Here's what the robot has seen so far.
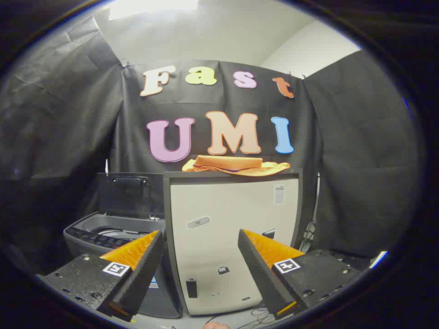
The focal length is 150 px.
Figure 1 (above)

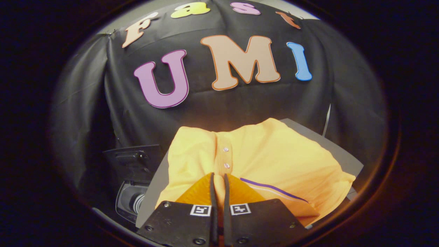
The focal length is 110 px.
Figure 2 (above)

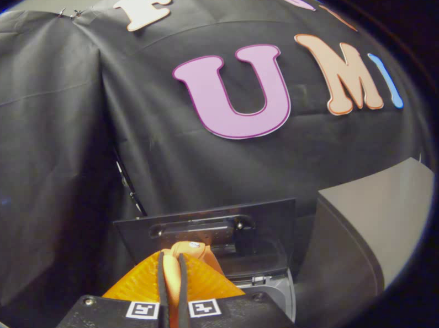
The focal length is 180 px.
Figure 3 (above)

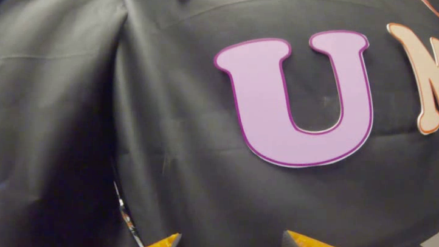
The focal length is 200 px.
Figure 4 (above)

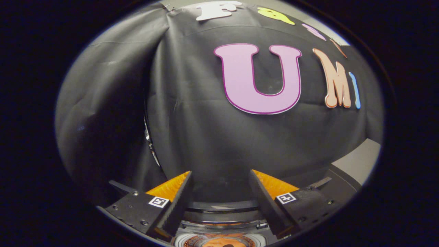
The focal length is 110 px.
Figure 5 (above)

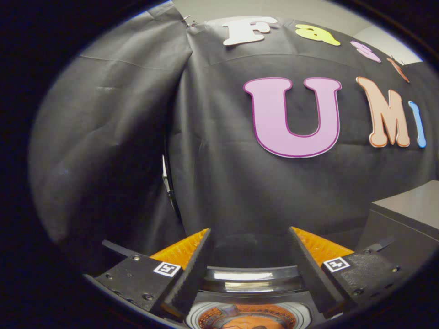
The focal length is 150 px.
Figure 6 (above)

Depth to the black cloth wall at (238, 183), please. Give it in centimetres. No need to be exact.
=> 44 cm.
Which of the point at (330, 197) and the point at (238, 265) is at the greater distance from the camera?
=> The point at (238, 265).
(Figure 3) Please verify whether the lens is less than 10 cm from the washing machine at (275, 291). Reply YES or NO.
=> NO.
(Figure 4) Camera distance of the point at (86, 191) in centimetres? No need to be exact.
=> 24 cm.
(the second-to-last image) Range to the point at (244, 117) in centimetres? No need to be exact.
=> 36 cm.
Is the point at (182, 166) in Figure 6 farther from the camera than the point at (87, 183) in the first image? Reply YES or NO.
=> NO.
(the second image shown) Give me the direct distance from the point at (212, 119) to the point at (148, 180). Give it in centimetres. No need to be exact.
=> 46 cm.
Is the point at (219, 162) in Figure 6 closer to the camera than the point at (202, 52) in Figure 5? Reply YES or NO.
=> NO.
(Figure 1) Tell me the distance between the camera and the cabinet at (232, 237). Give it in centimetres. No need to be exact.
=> 34 cm.
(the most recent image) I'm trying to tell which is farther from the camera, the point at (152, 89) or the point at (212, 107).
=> The point at (212, 107).
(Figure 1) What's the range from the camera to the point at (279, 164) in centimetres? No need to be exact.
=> 40 cm.
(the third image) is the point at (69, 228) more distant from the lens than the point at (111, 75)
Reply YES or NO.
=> NO.
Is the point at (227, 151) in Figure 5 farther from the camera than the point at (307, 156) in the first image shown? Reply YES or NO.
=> NO.
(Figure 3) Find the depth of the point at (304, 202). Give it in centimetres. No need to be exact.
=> 54 cm.
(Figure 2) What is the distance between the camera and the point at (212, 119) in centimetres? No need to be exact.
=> 56 cm.
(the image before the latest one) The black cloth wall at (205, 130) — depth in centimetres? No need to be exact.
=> 37 cm.
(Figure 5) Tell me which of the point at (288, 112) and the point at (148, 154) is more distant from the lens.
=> The point at (288, 112).
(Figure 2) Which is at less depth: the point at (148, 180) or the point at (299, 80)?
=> The point at (148, 180).
